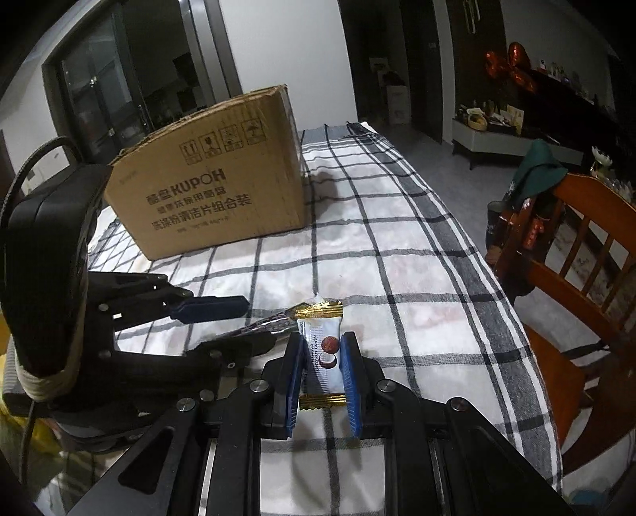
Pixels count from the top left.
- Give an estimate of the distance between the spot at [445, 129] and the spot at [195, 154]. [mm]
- Roughly 2705 mm.
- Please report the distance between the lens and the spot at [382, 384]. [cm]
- Approximately 8.0 cm.
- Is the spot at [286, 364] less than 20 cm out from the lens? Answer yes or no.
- Yes.
